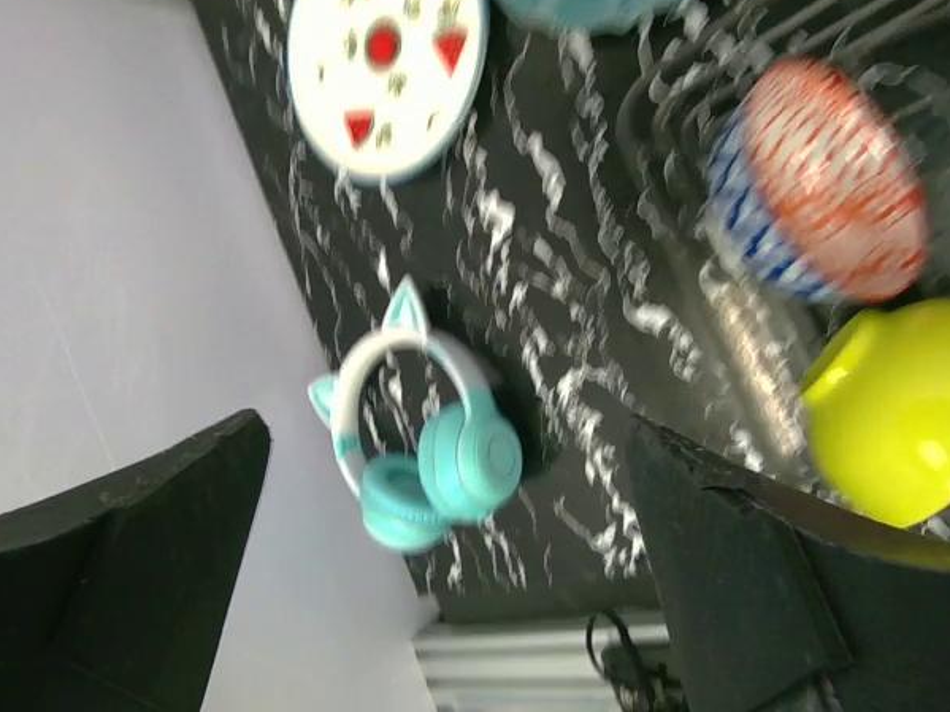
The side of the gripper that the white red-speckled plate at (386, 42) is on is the left.
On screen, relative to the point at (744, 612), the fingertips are higher.
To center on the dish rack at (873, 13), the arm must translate right.
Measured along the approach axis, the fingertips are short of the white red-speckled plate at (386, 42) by 0.421 m.
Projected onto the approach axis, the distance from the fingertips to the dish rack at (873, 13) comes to 0.260 m.
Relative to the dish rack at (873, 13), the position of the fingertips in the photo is lower.
